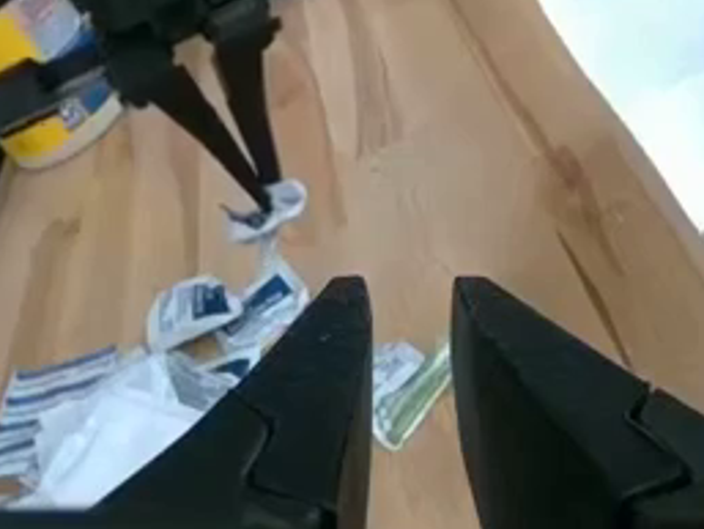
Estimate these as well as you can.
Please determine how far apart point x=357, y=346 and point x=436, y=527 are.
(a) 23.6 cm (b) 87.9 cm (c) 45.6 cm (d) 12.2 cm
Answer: a
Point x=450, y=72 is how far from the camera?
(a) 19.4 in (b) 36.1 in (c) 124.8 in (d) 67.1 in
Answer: a
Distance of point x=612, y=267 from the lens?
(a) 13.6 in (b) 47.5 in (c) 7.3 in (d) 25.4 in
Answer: a
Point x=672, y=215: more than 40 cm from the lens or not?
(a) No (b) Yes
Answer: a
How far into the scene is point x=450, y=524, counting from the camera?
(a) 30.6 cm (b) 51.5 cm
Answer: a
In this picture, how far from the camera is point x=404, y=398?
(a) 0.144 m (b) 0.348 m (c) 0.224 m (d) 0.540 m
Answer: b
